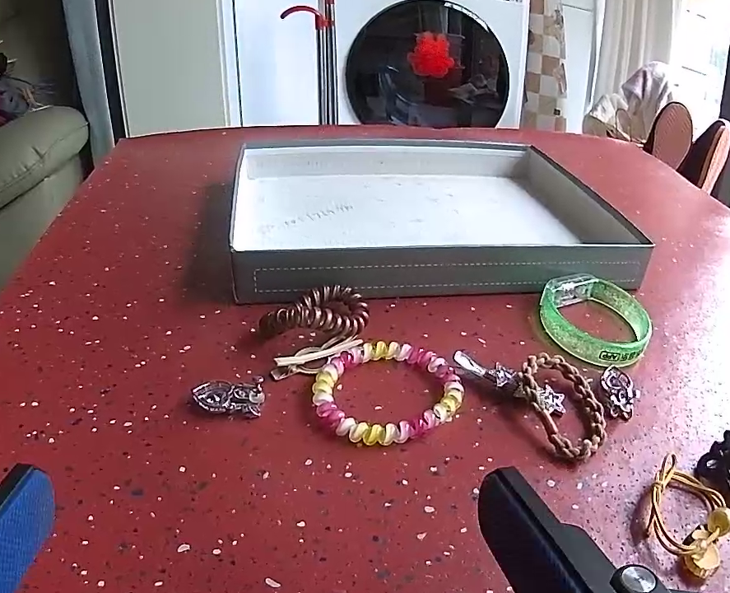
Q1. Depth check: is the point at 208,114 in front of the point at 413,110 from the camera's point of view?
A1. Yes.

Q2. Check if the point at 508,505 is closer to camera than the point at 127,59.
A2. Yes.

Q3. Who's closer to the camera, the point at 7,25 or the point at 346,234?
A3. The point at 346,234.

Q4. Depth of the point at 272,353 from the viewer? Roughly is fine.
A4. Approx. 10 inches.

